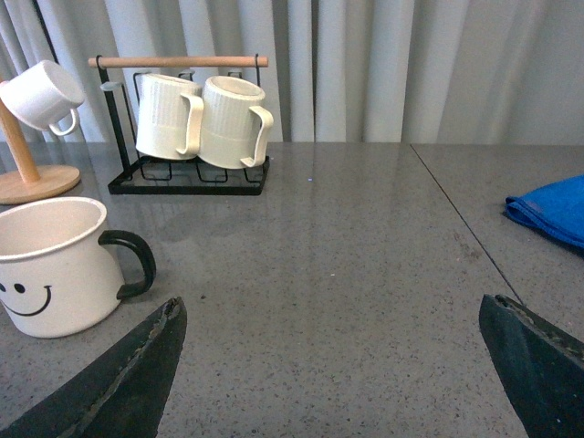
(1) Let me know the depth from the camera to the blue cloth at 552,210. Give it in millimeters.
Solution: About 417 mm.
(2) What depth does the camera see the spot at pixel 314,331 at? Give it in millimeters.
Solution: About 294 mm.
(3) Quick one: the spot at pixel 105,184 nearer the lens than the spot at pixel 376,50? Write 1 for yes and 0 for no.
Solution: 1
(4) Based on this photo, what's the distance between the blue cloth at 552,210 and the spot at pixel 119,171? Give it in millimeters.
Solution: About 627 mm.
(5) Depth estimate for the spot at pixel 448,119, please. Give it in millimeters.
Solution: About 716 mm.
